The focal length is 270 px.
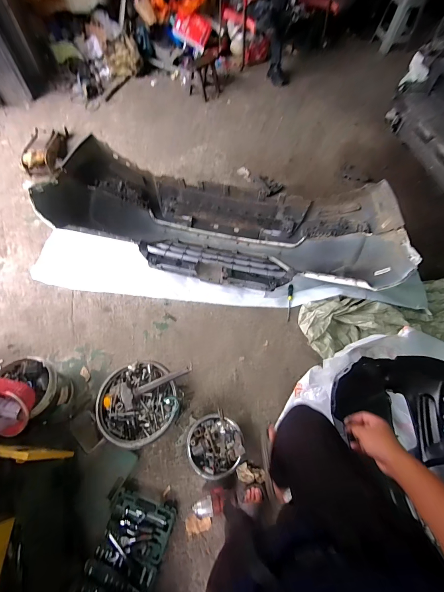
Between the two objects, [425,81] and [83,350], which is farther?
[425,81]

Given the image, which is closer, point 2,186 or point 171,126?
point 2,186

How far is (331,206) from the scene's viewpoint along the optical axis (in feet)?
5.580

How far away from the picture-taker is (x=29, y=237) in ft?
5.863

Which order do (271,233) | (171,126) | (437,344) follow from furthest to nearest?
(171,126), (271,233), (437,344)

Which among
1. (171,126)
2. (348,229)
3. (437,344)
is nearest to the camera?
(437,344)

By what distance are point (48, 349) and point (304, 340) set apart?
1.396m

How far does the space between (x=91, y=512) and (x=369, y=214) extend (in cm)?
201.6

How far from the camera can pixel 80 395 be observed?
1373mm

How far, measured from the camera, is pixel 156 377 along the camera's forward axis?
1268 millimetres

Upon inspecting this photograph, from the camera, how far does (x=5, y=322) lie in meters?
1.513

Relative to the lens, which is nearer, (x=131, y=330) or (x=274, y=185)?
(x=131, y=330)

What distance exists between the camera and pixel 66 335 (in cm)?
152.8

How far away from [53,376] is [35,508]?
1.694 feet

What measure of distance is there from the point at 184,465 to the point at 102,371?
622 millimetres

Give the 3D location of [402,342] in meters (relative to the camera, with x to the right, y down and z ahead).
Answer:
(0.943, 0.243, 1.430)

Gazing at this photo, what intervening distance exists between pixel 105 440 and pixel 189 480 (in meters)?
0.421

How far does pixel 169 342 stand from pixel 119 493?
2.313ft

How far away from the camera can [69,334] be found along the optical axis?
1531mm

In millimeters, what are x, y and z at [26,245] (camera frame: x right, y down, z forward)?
(-1262, -327, 1762)

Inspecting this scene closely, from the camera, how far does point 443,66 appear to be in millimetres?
1800

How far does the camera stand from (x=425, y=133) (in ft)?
5.679

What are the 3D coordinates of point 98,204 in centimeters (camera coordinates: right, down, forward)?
(-73.2, -54.3, 162.4)
